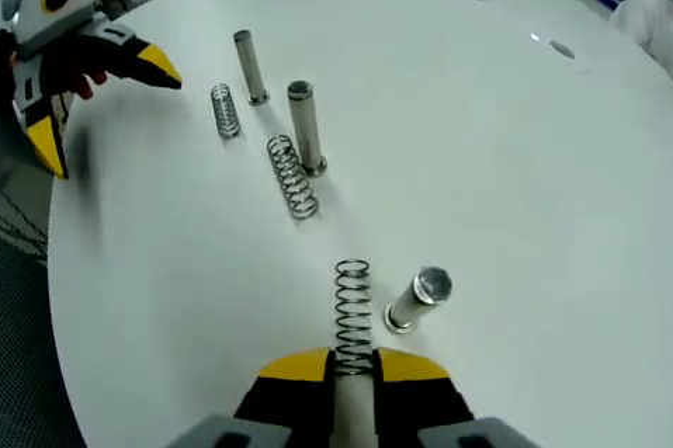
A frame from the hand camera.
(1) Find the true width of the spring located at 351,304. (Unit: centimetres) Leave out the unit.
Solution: 1.6
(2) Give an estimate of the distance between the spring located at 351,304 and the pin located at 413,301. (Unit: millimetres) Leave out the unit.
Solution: 55
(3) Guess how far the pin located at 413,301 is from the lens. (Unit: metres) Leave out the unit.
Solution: 0.083
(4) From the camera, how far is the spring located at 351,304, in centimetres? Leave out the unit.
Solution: 13.2
